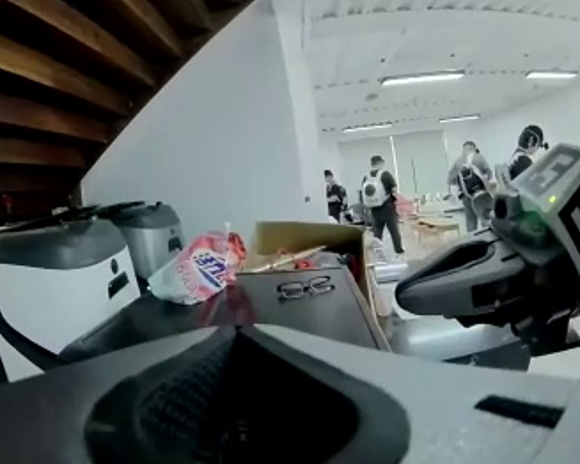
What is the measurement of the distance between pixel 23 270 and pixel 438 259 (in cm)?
87.4

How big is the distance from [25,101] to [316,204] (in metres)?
2.150

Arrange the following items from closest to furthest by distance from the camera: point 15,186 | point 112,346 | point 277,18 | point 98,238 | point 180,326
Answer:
1. point 112,346
2. point 180,326
3. point 98,238
4. point 15,186
5. point 277,18

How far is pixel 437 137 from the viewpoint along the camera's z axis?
4.597 meters

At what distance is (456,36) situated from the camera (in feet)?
8.206

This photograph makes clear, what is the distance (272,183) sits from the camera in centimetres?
178.3

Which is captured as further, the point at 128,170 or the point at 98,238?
the point at 128,170

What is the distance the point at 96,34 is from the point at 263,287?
1420 mm

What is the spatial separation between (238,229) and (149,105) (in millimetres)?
1101

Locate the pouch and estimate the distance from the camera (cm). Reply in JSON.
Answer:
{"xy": [206, 268], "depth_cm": 68.9}

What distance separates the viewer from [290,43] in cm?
180.1

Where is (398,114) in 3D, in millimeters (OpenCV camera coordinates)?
(1868, -1905, 4210)

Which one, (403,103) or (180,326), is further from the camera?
(403,103)

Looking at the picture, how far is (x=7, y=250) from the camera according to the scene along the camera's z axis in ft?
1.634

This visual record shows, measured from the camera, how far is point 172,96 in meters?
1.578

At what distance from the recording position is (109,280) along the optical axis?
2.424 ft

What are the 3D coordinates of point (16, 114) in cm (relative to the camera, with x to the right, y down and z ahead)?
(-135.0, -57.1, 82.9)

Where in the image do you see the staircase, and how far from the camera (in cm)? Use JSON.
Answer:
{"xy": [70, 45], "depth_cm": 79.8}

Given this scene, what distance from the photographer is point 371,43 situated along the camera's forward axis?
2586 millimetres

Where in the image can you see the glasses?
(309,287)
